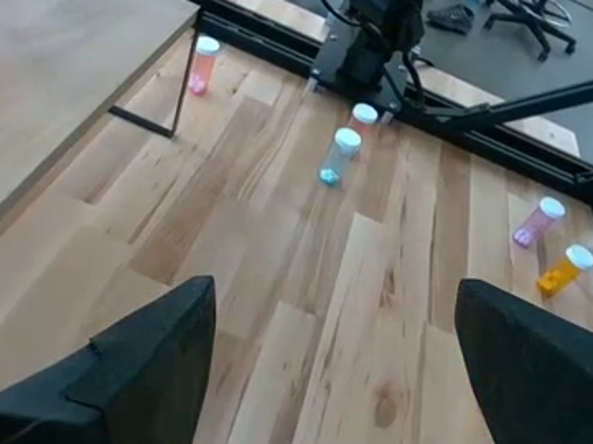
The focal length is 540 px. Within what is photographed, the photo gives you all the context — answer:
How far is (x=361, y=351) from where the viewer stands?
0.458m

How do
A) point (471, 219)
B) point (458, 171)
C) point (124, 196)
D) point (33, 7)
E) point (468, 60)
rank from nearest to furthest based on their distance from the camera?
point (33, 7), point (124, 196), point (471, 219), point (458, 171), point (468, 60)

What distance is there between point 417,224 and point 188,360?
524 millimetres

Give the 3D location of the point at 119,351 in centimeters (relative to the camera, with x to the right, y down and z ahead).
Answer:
(-2.4, 1.7, 7.1)

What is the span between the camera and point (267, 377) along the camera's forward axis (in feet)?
1.364

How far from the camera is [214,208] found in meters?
0.509

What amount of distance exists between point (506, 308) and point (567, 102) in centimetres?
64.0

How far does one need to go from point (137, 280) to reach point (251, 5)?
0.511 meters

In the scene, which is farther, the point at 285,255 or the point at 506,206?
the point at 506,206

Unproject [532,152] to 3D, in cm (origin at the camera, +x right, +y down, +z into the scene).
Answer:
(32.9, -9.7, 73.7)

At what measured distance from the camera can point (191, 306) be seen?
8.8cm

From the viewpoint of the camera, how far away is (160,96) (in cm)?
59.2

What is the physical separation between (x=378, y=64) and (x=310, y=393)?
434 mm

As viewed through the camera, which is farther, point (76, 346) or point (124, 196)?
point (124, 196)

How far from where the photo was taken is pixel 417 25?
651mm

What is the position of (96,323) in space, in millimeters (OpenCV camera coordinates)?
(-150, 76, 400)

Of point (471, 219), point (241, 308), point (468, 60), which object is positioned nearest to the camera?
point (241, 308)

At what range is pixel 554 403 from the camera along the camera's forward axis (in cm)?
7.5

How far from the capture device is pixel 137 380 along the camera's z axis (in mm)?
65

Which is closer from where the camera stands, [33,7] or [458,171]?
[33,7]

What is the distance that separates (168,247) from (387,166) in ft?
0.963

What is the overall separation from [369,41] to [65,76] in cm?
42.4

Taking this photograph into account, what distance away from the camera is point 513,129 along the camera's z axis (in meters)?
0.746
